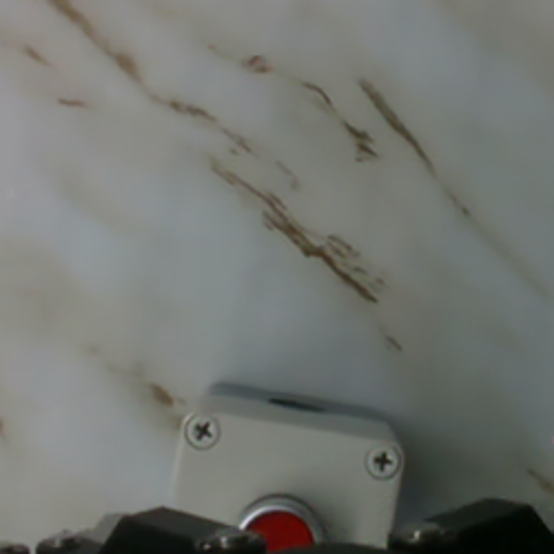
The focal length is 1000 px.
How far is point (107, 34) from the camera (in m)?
0.406
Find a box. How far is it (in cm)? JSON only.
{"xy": [293, 446], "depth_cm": 32.1}
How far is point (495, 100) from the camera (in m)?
0.414
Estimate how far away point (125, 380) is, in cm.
40.1
